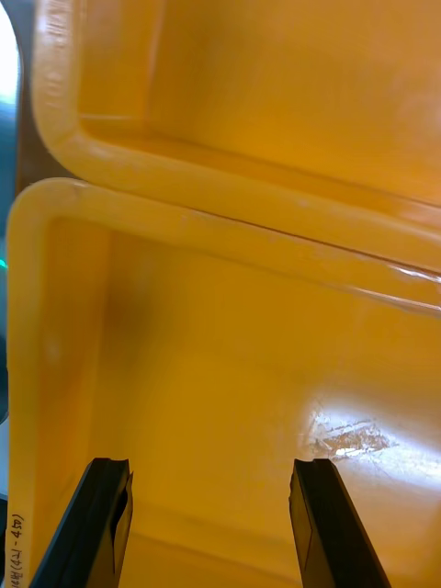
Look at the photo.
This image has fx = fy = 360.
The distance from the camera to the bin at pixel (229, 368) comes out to 0.23 meters.
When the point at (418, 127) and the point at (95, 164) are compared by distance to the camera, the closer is the point at (95, 164).
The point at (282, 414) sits 0.24 meters from the camera.
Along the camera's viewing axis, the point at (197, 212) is 0.13 meters out.
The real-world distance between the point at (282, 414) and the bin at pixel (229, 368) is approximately 0.05 meters.
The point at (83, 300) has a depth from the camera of 0.19 meters.
